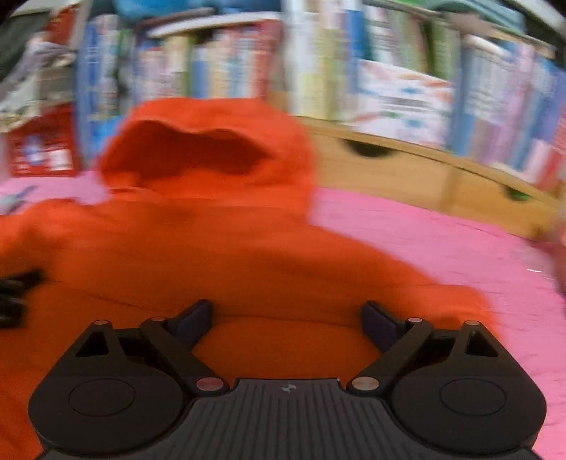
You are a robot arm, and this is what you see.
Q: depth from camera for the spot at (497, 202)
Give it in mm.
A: 290 mm
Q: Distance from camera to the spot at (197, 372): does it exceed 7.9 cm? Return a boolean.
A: false
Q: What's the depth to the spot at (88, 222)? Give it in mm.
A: 165 mm
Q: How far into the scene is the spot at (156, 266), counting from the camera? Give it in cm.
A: 14.9 cm
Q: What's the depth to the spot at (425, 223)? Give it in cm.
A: 29.7 cm
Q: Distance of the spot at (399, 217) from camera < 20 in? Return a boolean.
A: true
